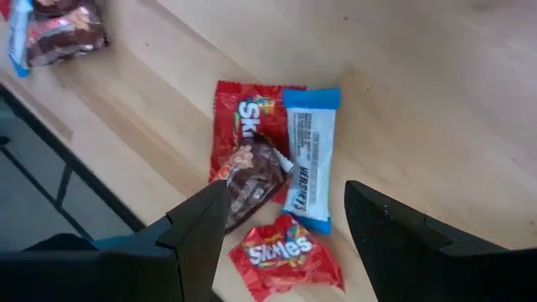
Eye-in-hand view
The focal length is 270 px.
Am I, at my fingertips, closer than 8 inches to the red candy @ (x=282, y=259)? Yes or no?
yes

